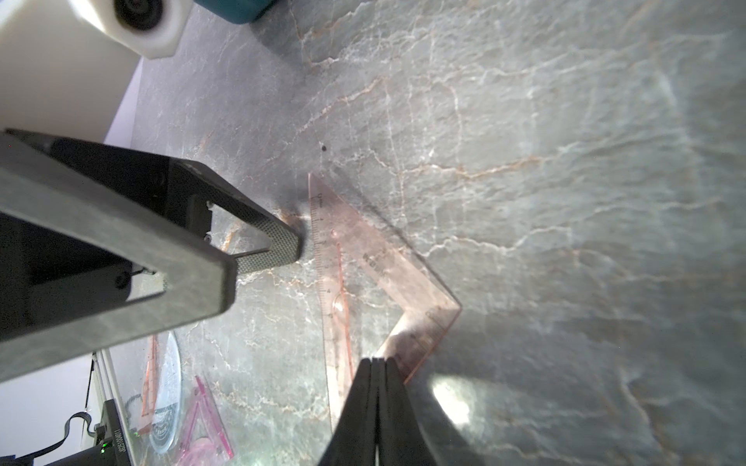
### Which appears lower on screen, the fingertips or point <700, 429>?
point <700, 429>

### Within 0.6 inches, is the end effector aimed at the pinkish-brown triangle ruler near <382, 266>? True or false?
false

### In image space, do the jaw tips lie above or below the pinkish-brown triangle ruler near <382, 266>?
below

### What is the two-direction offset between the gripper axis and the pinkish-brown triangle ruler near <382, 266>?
0.1 inches to the right, 1.0 inches up

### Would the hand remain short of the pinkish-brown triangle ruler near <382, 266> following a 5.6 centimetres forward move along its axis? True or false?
false

